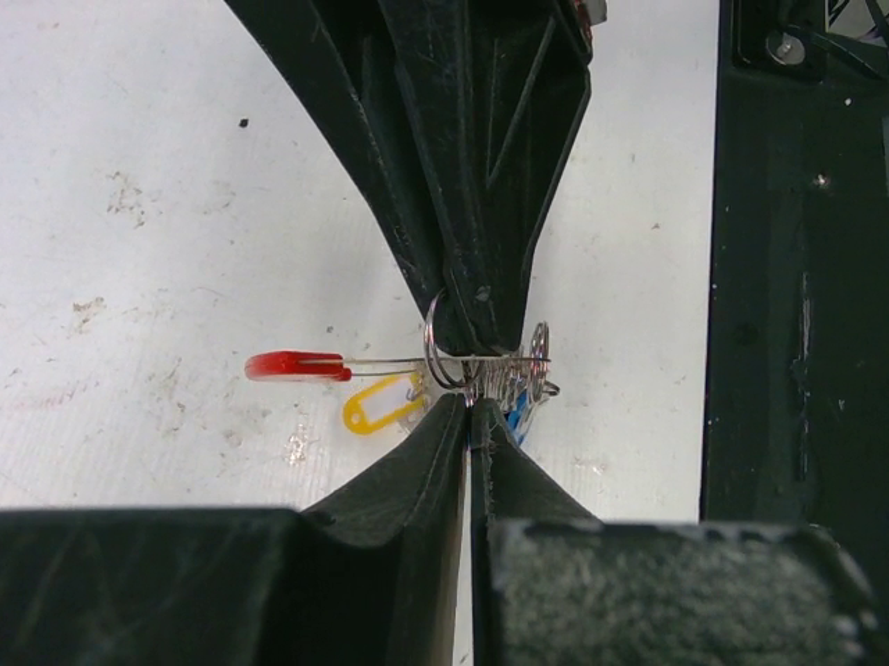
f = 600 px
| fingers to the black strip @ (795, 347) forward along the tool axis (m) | 0.15 |
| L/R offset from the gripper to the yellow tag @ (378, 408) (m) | 0.06 left |
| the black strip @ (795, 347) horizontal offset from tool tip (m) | 0.19 right |
